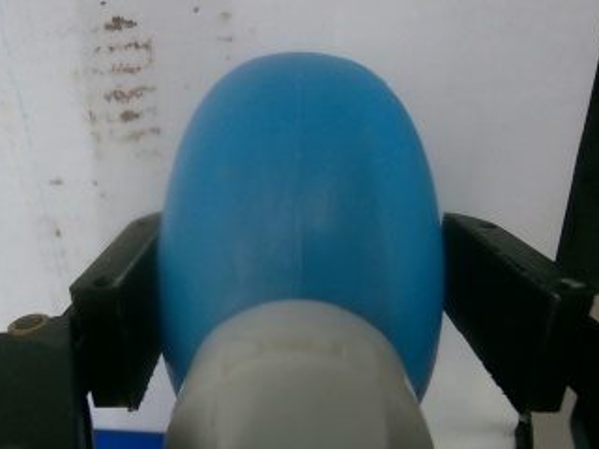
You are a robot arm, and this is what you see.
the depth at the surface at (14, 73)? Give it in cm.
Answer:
about 20.5 cm
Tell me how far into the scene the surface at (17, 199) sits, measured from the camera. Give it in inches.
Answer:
about 8.9 in
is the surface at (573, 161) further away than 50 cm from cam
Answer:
no
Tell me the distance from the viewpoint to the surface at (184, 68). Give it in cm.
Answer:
about 20.6 cm
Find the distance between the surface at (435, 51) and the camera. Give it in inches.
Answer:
about 8.1 in
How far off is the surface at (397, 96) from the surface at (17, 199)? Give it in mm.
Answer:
about 222 mm
